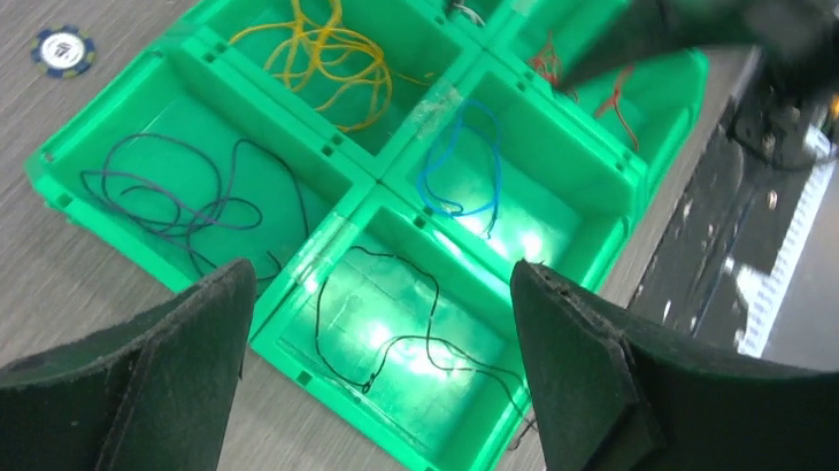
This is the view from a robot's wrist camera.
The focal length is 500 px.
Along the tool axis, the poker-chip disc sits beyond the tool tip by 23 cm.
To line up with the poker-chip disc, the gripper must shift left.
